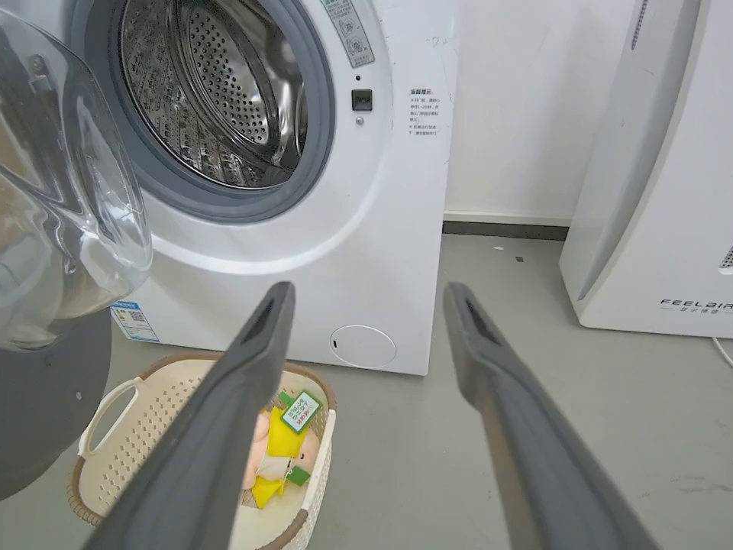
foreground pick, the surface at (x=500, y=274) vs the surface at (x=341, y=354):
the surface at (x=341, y=354)
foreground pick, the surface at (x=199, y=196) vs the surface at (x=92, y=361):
the surface at (x=92, y=361)
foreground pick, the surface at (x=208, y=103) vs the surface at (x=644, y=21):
the surface at (x=644, y=21)
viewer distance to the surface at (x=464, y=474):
56 cm
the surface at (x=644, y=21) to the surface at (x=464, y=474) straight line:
72 cm
